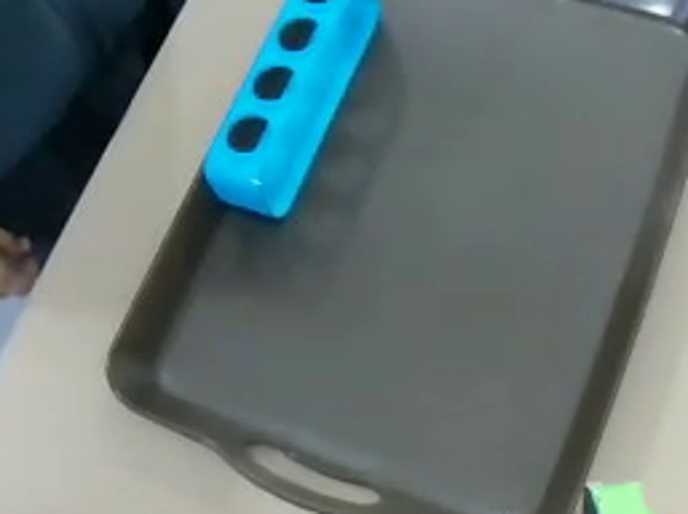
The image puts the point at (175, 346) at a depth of 60cm.
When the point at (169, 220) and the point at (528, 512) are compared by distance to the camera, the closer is the point at (528, 512).
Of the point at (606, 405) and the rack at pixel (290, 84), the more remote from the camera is the rack at pixel (290, 84).
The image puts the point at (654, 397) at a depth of 54cm.
